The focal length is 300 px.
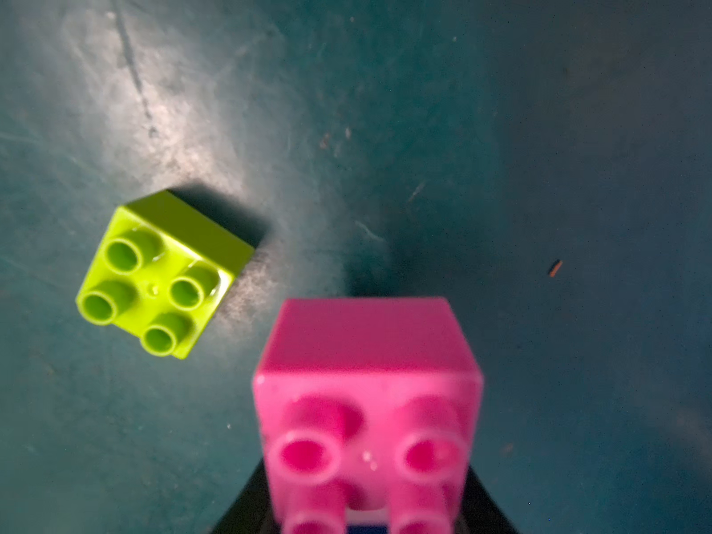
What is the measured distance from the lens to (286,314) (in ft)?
0.23

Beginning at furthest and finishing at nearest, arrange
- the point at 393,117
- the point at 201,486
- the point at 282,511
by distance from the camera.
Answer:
1. the point at 201,486
2. the point at 393,117
3. the point at 282,511

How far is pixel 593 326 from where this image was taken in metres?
0.11

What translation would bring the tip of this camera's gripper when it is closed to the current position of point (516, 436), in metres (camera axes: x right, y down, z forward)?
(0.066, 0.020, 0.037)

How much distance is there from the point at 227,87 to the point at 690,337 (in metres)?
0.18

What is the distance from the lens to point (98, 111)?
81mm

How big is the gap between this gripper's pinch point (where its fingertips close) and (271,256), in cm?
6.2

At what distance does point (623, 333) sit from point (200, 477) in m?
0.18

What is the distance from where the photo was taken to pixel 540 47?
8.1cm

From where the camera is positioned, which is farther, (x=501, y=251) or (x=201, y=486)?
(x=201, y=486)

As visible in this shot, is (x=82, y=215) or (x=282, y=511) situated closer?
(x=282, y=511)

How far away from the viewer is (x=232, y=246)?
0.09 meters

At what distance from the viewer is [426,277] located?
0.10 m

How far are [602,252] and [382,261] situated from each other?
0.08 m

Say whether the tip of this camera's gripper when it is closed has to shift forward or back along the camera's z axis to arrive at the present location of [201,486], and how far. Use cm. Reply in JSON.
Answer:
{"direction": "forward", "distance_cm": 3.9}

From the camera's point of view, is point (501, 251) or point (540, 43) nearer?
point (540, 43)

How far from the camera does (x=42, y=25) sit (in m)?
0.07

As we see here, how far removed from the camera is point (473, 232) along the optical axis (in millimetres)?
99

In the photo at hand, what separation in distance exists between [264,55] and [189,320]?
7.0 cm

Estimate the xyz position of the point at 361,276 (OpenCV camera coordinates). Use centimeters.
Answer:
(0.2, 0.3, 10.2)

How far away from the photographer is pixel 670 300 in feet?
0.37

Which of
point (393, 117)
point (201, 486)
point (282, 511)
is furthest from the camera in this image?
point (201, 486)

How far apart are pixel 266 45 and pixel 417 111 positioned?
4.4cm

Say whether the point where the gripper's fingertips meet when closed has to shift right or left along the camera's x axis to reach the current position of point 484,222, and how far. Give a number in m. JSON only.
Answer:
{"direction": "right", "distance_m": 0.038}

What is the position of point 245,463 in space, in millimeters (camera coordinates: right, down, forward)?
(-48, 79, 131)

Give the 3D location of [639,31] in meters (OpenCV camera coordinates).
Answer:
(0.077, -0.060, 0.081)

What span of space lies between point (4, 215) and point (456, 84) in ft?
0.46
